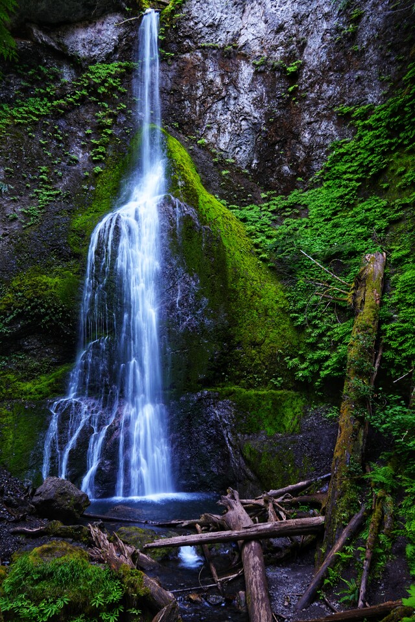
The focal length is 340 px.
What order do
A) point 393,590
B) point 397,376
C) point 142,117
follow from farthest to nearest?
1. point 142,117
2. point 397,376
3. point 393,590

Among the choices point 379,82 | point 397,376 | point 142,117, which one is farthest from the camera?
point 142,117

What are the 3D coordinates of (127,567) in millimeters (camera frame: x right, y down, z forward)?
(-779, 2492, 3320)

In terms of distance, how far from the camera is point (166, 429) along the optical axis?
795 cm

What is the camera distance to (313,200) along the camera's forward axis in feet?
38.1

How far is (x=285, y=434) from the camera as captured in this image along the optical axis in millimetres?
6914

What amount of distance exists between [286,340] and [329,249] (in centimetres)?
262

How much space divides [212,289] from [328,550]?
6412 mm

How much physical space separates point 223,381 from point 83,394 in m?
3.47

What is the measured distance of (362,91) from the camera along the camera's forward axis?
1218cm

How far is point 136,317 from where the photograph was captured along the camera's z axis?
9.15 metres

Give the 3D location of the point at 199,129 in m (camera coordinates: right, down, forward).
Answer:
(-0.35, -7.94, 14.93)

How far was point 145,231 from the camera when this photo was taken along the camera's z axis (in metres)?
10.0

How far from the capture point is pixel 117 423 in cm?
802

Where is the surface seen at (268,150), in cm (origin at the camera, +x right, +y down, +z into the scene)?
(253, -668, 1423)

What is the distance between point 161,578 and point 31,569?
197 cm

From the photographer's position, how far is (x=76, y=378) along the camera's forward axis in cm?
864

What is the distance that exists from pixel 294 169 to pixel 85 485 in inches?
501

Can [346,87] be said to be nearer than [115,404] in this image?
No

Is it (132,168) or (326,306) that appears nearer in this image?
(326,306)

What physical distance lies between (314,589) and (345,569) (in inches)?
14.7

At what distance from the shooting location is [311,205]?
11.5 m

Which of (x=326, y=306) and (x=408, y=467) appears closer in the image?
(x=408, y=467)
